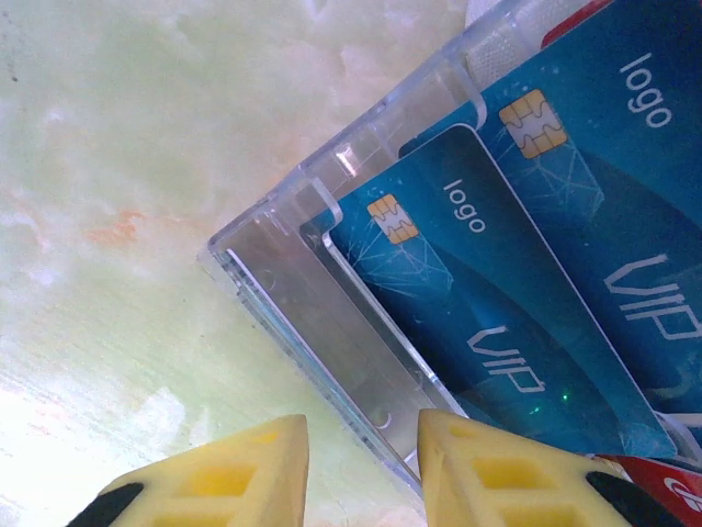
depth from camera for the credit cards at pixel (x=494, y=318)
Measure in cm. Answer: That's 9.6 centimetres.
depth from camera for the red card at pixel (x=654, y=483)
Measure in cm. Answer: That's 10.0 centimetres.
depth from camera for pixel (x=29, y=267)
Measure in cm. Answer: That's 11.7 centimetres.
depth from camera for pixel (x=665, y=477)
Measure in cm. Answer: That's 9.7 centimetres.
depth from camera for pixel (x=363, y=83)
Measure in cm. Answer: That's 14.1 centimetres.
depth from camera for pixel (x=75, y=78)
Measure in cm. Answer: That's 11.8 centimetres.
